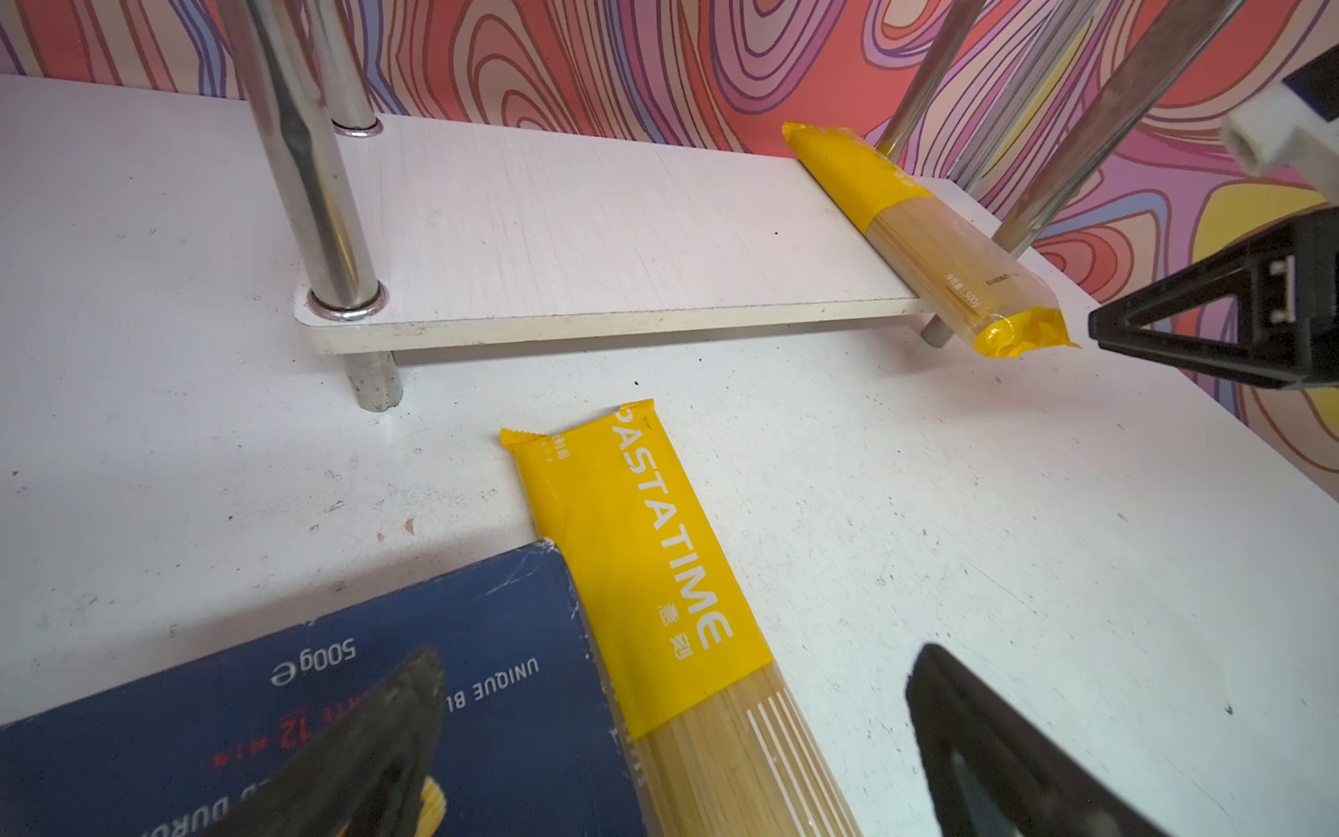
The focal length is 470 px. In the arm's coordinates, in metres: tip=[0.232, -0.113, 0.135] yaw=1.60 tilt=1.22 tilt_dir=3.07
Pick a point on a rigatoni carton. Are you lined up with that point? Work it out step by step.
Rigatoni carton: at (492, 637)
Going straight down, the gripper lands at: (619, 738)
Error right in the image ≈ -0.040 m
Error up in the image ≈ 0.022 m
Image right, in the arm's axes = (cos(yaw), sin(yaw)) = (cos(1.60), sin(1.60)) = (-0.029, 1.000)
Image up, in the arm's axes = (-sin(yaw), cos(yaw)) = (-1.000, -0.029)
Move = error right × image right + error up × image up = -0.040 × (-0.029, 1.000) + 0.022 × (-1.000, -0.029) = (-0.021, -0.041) m
Target = tip + move = (0.232, -0.113) + (-0.021, -0.041) = (0.211, -0.154) m
Distance to move = √((-0.021)² + (-0.041)²) = 0.046 m
Lined up (within 0.02 m)? 0.046 ≥ 0.02, so no
